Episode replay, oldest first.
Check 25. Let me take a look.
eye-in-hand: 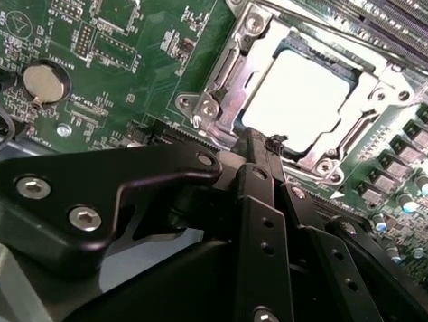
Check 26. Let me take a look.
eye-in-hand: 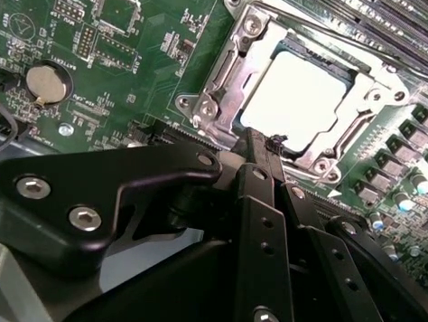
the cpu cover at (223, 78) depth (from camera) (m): 0.17
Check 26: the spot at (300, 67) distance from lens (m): 0.17
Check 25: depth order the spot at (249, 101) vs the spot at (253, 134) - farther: spot at (249, 101)
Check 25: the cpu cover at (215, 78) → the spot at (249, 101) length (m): 0.02
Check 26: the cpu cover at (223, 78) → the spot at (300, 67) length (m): 0.04
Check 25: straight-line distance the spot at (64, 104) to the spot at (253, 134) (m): 0.11
